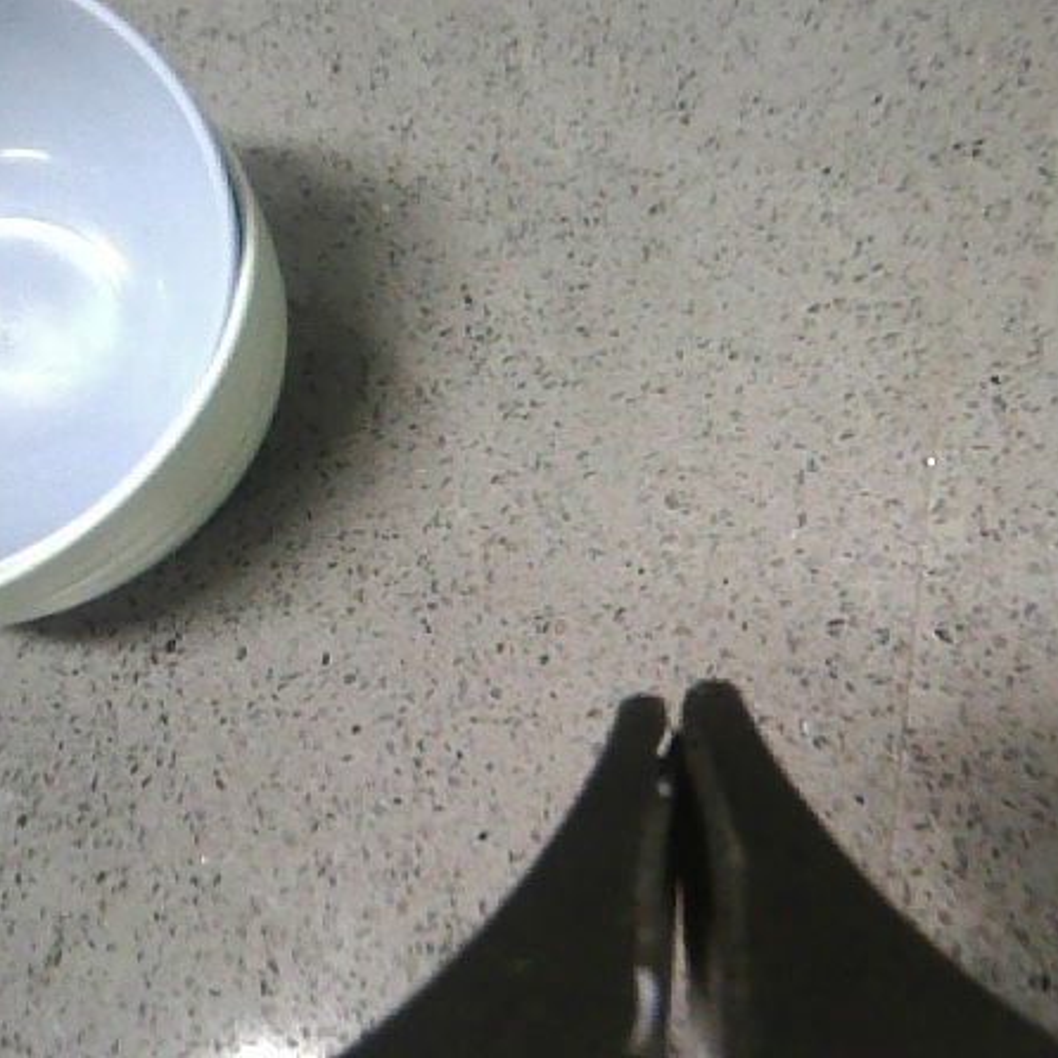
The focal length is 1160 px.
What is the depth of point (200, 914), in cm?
24.3
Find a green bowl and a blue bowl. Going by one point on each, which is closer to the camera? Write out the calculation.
Green bowl: at (240, 394), depth ≈ 23.7 cm
Blue bowl: at (39, 311), depth ≈ 28.8 cm
Comparison: 23.7 < 28.8
Closer to the camera: green bowl
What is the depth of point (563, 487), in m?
0.270
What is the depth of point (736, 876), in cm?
7.9
